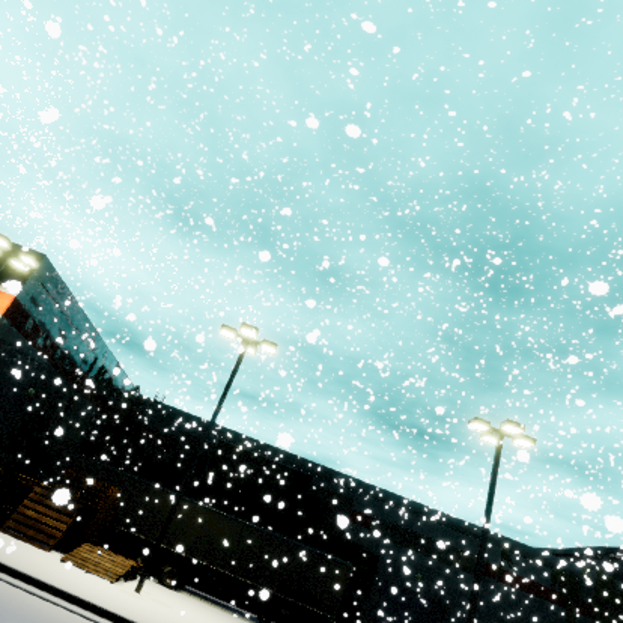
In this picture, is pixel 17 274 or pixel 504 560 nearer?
pixel 17 274

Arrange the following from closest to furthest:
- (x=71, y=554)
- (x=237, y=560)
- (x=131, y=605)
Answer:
(x=131, y=605), (x=71, y=554), (x=237, y=560)

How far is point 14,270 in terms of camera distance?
21734mm

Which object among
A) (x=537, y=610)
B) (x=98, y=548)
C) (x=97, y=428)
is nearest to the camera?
(x=98, y=548)

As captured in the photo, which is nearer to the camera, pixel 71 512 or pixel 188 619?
pixel 188 619

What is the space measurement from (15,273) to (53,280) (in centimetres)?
205

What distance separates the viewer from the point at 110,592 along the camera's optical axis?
13488 mm

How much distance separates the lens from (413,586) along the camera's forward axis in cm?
3774

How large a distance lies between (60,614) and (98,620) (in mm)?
940

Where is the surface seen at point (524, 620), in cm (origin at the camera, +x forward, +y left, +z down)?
(3768, -1623, 2392)

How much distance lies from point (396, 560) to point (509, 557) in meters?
9.28

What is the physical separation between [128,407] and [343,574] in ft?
81.1

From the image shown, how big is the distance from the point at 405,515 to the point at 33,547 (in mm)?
30471

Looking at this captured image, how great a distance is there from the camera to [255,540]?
24.0 metres

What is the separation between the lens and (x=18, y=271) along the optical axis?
21731 mm

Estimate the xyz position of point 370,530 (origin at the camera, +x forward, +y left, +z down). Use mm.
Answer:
(39315, -4700, 17990)

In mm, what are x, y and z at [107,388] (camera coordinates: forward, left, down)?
(35137, 15445, 5909)

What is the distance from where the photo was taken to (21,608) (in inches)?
372

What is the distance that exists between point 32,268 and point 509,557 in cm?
4048

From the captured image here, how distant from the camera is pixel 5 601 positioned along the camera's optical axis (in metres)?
9.46

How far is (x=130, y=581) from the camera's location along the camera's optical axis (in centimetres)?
1701

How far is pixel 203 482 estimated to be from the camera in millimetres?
29146
